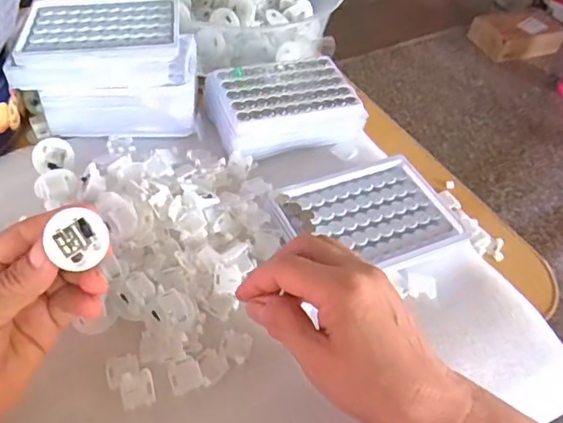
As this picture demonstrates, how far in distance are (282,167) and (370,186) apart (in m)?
0.087

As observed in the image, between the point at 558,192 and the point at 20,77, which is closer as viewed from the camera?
the point at 20,77

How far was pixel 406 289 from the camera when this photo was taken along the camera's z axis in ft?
1.310

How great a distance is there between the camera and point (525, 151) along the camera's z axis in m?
1.731

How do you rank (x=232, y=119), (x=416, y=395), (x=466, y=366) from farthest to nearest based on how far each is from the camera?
(x=232, y=119) → (x=466, y=366) → (x=416, y=395)

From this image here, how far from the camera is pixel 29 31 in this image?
0.432 m

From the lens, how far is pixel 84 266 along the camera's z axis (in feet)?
0.898

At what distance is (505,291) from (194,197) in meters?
0.246

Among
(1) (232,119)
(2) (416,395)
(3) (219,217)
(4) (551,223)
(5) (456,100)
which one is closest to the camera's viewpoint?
(2) (416,395)

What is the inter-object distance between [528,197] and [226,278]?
1425mm

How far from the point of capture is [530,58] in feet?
7.007

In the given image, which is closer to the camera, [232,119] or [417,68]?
[232,119]

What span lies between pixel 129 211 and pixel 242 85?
175 mm

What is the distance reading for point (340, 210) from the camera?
0.420 m

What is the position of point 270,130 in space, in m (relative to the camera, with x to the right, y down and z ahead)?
(-0.010, -0.071, 0.462)

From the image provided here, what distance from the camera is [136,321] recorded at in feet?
1.149

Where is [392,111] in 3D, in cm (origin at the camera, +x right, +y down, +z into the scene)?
(35.4, -32.1, 171.9)

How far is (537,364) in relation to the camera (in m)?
0.380

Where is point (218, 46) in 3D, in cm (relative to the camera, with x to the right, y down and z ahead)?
(-6.6, -17.3, 54.9)

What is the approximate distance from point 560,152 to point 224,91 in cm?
160.4

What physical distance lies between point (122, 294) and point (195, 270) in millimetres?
55

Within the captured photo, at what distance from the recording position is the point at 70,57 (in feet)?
1.363

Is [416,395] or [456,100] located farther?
[456,100]
